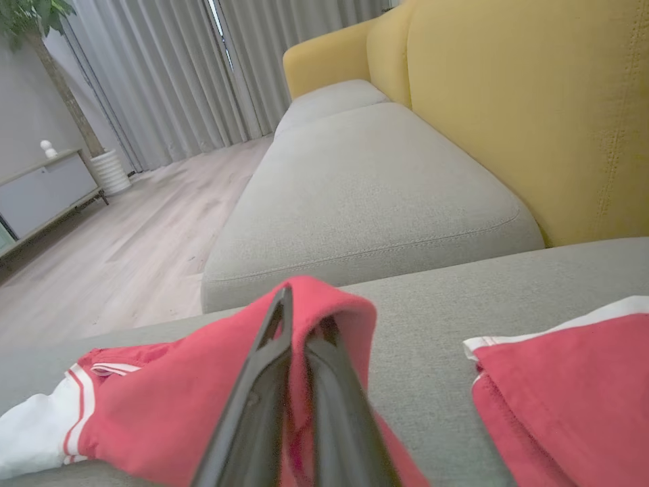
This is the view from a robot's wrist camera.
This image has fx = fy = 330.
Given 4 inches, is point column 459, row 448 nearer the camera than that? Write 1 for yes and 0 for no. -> 0
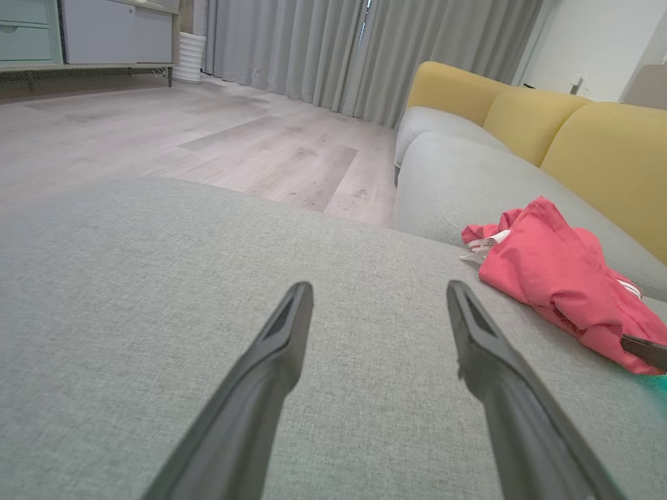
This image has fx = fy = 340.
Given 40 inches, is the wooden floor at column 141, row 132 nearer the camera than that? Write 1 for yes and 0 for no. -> 0
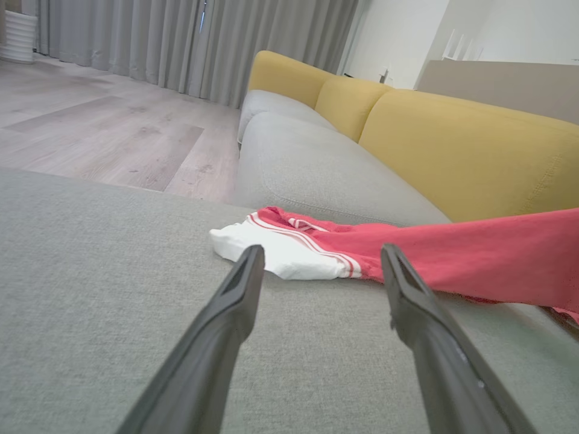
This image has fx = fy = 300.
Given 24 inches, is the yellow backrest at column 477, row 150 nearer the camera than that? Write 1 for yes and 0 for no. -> 0
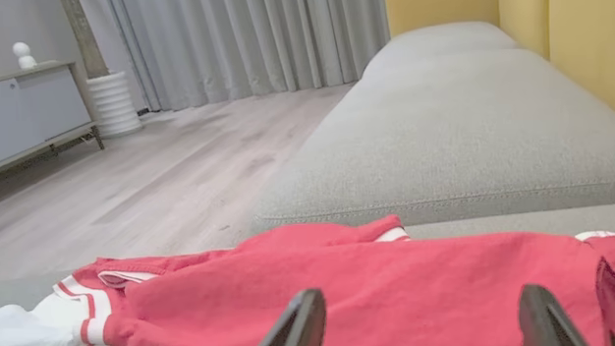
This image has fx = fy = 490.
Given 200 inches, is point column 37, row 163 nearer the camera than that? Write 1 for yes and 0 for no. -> 1
